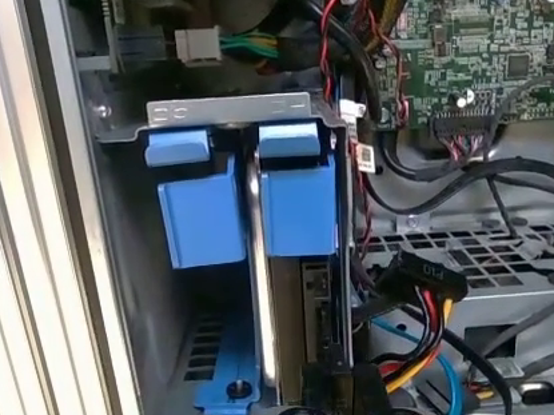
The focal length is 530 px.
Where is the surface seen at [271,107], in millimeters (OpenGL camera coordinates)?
(-1, 27, -146)

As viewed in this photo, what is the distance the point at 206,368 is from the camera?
0.741 feet

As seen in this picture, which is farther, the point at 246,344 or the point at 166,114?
the point at 246,344

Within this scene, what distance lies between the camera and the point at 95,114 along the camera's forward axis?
0.14 metres

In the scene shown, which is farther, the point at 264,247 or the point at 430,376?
the point at 430,376

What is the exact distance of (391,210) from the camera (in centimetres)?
30.3

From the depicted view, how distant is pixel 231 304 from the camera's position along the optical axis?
0.28m

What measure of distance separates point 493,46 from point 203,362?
0.21 metres

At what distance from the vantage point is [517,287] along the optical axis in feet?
0.76

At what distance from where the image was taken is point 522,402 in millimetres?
225

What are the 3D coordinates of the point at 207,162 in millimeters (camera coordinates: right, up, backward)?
(-20, 13, -154)

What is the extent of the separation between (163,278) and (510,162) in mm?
196

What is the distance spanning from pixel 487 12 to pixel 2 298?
33.2cm

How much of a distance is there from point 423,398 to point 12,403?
28.5 cm

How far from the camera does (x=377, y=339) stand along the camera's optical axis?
0.754ft

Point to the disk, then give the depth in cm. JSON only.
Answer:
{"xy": [299, 207], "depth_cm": 15.3}

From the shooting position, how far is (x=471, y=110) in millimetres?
280

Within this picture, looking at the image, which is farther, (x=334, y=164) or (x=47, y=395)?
(x=47, y=395)
